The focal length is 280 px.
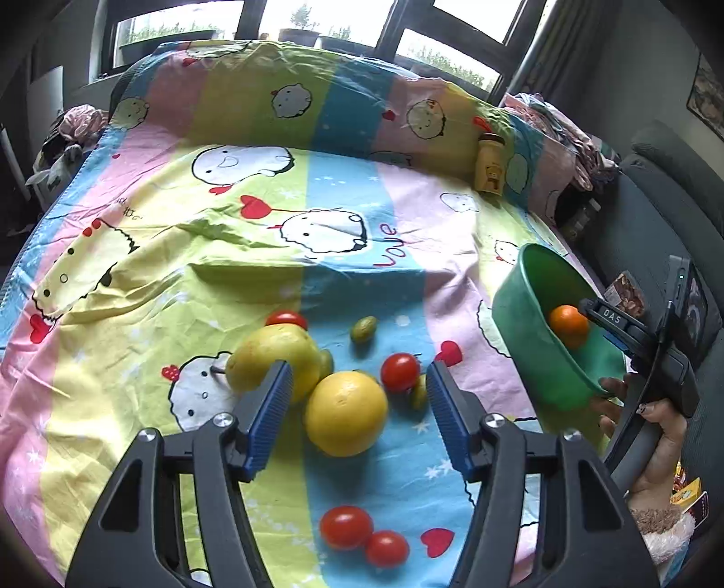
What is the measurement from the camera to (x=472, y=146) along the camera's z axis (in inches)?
20.64

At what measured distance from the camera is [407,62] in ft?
3.08

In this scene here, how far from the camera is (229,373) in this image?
159mm

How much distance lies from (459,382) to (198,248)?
0.894 ft

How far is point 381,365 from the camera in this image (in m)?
0.23

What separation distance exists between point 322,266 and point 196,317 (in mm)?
115

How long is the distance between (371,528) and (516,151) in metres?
0.78

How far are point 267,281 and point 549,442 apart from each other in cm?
22.1

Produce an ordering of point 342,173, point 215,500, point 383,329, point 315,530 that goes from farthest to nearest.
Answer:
point 342,173
point 383,329
point 315,530
point 215,500

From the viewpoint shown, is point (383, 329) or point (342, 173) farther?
point (342, 173)

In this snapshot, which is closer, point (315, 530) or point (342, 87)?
point (315, 530)

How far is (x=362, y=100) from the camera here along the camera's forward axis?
44.1cm

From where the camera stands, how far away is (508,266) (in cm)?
37.4

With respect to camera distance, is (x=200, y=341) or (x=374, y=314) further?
(x=374, y=314)

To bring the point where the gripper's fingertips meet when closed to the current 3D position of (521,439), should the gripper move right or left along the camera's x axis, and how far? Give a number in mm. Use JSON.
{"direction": "right", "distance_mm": 46}

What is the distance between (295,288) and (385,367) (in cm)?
10.0

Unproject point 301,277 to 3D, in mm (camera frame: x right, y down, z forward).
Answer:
(-53, -17, 236)

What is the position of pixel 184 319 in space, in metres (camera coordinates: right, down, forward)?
(-0.131, 0.017, 0.173)

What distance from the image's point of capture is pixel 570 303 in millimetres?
310

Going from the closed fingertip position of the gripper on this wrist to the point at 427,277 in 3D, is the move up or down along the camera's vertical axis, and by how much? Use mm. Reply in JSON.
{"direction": "up", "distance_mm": 53}

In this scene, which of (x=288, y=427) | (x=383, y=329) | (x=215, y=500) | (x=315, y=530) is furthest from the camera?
(x=383, y=329)

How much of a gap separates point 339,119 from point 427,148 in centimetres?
19.2

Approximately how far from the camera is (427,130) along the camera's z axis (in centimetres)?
49.2

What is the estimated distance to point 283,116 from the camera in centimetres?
43.2

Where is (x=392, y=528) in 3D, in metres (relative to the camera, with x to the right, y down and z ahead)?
(0.020, 0.159, 0.140)

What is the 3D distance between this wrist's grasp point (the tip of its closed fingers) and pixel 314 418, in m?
0.05

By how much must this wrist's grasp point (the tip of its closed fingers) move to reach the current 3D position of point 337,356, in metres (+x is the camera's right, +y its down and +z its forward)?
(-0.021, 0.015, 0.095)
